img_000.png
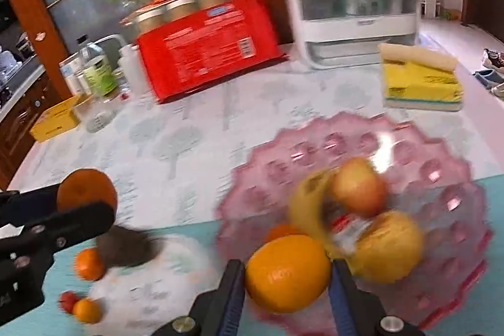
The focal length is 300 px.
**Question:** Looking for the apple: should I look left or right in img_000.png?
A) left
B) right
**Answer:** B)

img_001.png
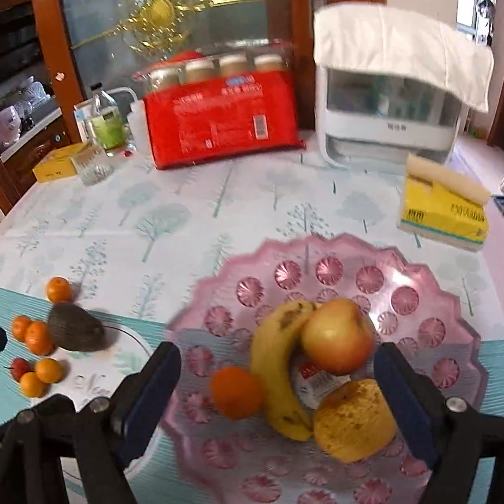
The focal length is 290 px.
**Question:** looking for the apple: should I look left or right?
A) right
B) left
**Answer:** A)

